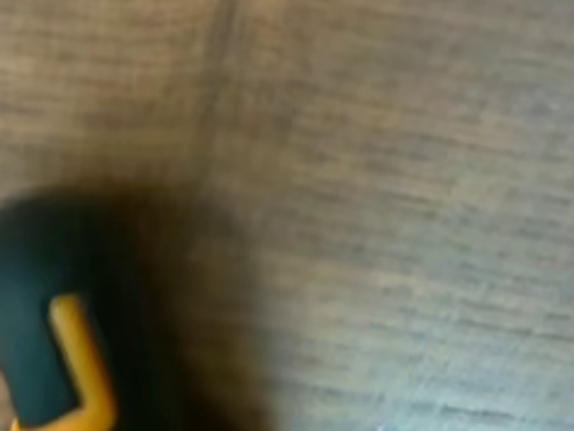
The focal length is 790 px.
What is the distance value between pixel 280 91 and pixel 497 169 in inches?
0.95

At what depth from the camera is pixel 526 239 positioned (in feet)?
0.30

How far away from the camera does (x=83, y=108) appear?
79mm

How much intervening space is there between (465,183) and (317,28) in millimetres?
23

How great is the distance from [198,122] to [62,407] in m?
0.03

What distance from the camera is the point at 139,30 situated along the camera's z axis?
0.252 ft

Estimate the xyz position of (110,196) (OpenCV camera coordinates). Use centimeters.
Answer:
(-1.9, -0.2, 8.2)

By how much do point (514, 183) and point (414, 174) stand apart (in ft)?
0.03

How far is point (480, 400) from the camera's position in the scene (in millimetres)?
97

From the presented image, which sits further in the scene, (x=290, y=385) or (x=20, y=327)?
(x=290, y=385)

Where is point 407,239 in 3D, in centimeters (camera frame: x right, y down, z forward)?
(1.2, 0.3, 8.9)

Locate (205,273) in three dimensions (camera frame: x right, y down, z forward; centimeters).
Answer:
(-0.9, 0.6, 8.7)

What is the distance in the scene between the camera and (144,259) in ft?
0.28

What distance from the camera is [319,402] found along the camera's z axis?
95 mm

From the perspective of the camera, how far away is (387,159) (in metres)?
0.09

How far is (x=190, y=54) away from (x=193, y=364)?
0.04 meters

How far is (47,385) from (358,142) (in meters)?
0.04

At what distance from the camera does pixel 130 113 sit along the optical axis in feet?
0.26

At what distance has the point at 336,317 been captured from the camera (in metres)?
0.09
